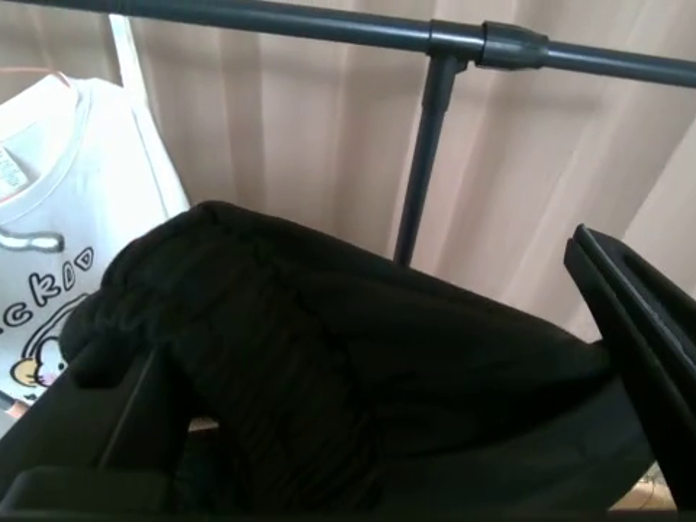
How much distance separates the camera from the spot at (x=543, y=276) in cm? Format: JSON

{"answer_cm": 85.3}

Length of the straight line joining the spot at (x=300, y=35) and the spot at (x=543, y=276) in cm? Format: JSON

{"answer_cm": 66.5}

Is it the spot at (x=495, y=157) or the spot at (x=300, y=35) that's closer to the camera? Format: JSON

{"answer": "spot at (x=300, y=35)"}

